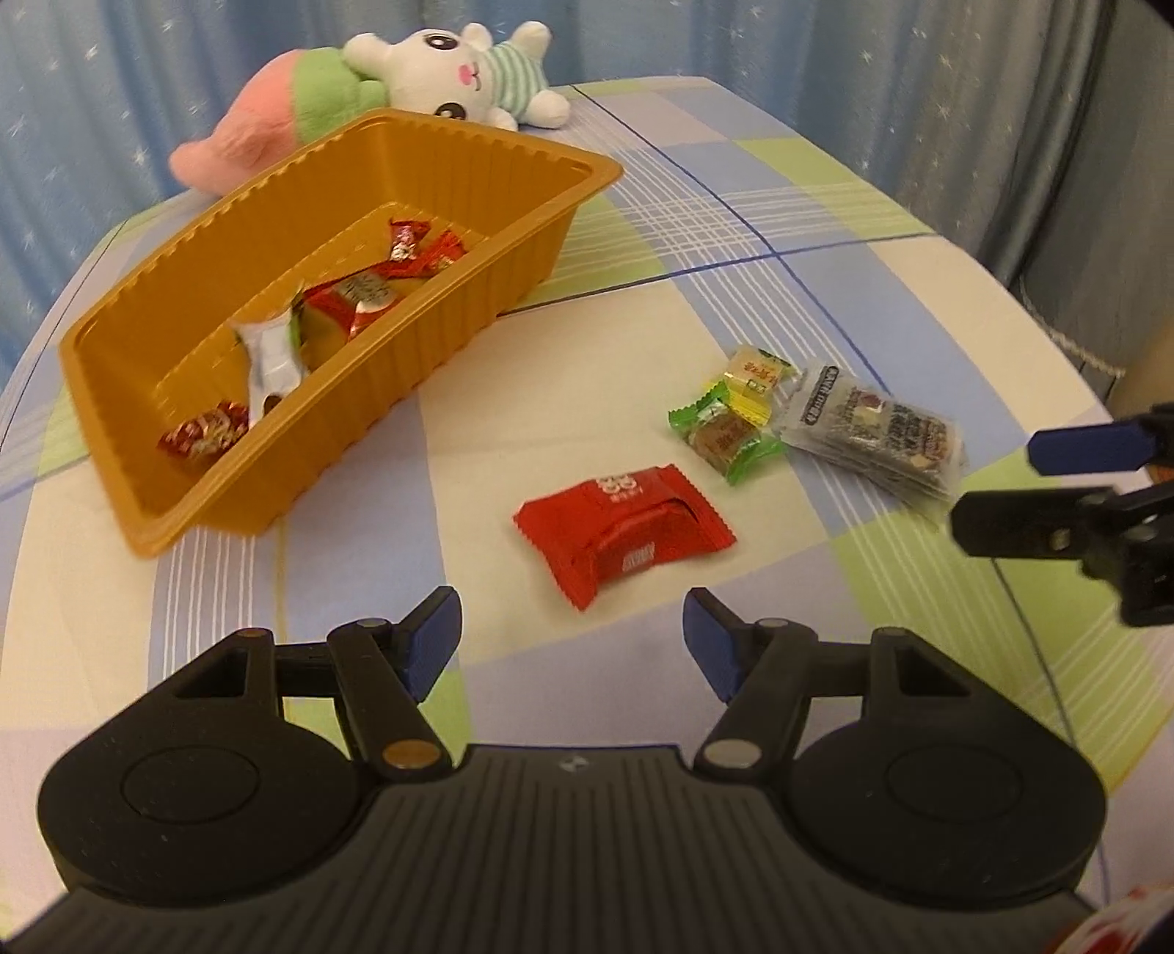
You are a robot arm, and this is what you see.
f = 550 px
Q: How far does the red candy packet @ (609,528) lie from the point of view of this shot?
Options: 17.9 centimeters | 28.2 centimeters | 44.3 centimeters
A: 17.9 centimeters
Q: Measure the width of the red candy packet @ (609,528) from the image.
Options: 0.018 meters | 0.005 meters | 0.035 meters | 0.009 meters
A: 0.035 meters
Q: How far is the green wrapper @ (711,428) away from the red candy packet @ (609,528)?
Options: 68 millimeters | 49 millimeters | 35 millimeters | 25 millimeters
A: 68 millimeters
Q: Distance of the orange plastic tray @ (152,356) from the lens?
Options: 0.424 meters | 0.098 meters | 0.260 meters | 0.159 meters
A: 0.260 meters
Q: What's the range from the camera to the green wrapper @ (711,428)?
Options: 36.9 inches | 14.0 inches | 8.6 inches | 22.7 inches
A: 8.6 inches
